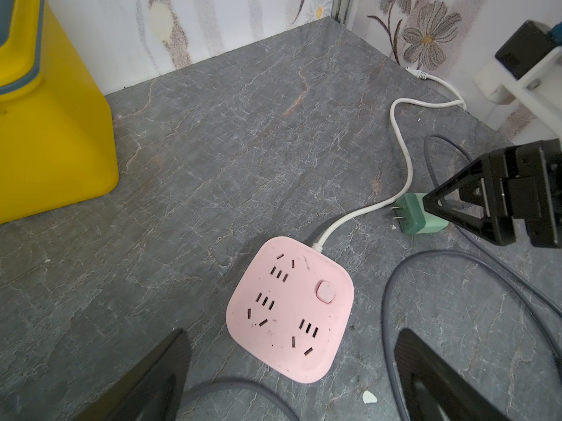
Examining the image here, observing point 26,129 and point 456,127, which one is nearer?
point 26,129

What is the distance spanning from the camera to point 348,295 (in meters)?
0.21

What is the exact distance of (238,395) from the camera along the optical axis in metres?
0.20

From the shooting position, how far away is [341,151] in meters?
0.33

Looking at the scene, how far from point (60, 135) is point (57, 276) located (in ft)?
0.40

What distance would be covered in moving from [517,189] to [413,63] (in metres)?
0.46

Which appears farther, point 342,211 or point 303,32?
point 303,32

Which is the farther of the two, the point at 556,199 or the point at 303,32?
the point at 303,32

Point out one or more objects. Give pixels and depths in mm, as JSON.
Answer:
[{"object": "pink strip", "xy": [289, 309], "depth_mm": 202}]

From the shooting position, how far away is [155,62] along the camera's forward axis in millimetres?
388

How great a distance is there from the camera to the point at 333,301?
0.673ft

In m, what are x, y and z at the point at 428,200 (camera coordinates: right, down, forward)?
(0.148, -0.009, 0.229)

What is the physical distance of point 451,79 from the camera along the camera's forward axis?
0.45 meters

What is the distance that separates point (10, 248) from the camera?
9.42 inches

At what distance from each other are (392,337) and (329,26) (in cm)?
54.4

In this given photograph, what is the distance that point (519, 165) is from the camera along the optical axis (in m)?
0.15

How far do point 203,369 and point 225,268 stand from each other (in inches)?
3.19

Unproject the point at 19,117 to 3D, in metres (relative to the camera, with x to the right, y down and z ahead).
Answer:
(-0.190, -0.064, 0.179)
